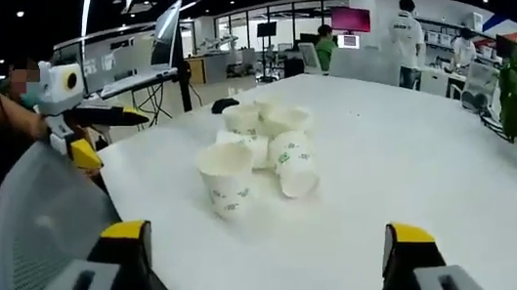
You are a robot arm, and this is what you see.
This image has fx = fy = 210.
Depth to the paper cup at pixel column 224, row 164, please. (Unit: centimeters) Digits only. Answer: 25.6
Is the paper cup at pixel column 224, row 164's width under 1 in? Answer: No.
